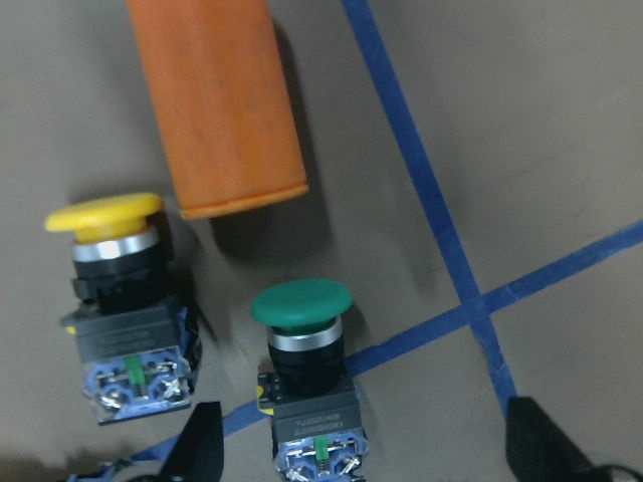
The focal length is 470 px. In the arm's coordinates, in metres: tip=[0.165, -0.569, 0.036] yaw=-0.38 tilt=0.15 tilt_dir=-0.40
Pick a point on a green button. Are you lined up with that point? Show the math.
Green button: pixel (305, 346)
Where the gripper would land: (349, 387)
Offset right in the image: about -0.017 m
Offset up in the image: about 0.018 m
Image right, in the arm's axes = (cos(yaw), sin(yaw)) = (cos(-0.38), sin(-0.38)) = (0.929, -0.371)
Image up, in the arm's axes = (-sin(yaw), cos(yaw)) = (0.371, 0.929)
Move = offset right * image right + offset up * image up = -0.017 * (0.929, -0.371) + 0.018 * (0.371, 0.929) = (-0.009, 0.023) m
Goal = tip + move = (0.165, -0.569) + (-0.009, 0.023) = (0.156, -0.546) m
Length of the move = sqrt((-0.009)^2 + 0.023^2) = 0.025 m
Lined up (within 0.02 m)? 0.025 >= 0.02, so no
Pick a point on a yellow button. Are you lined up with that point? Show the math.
Yellow button: pixel (117, 291)
Where the gripper would land: (349, 387)
Offset right in the image: about -0.081 m
Offset up in the image: about 0.042 m
Image right, in the arm's axes = (cos(yaw), sin(yaw)) = (cos(-0.38), sin(-0.38)) = (0.929, -0.371)
Image up, in the arm's axes = (-sin(yaw), cos(yaw)) = (0.371, 0.929)
Move = offset right * image right + offset up * image up = -0.081 * (0.929, -0.371) + 0.042 * (0.371, 0.929) = (-0.060, 0.069) m
Goal = tip + move = (0.165, -0.569) + (-0.060, 0.069) = (0.105, -0.500) m
Length of the move = sqrt((-0.060)^2 + 0.069^2) = 0.091 m
Lined up (within 0.02 m)? 0.091 >= 0.02, so no
